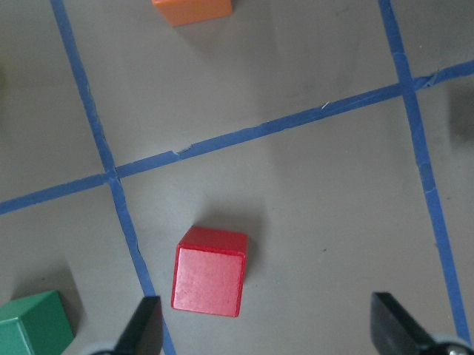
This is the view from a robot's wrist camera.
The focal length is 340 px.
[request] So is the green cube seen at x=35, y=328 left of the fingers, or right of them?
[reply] left
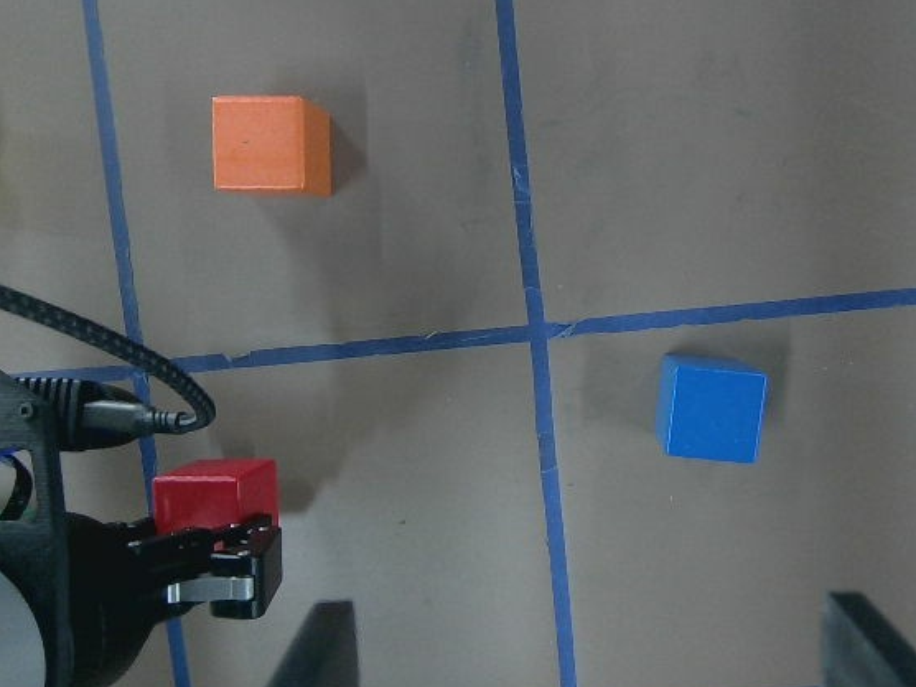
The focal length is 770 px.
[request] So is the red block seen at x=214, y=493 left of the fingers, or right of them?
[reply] left
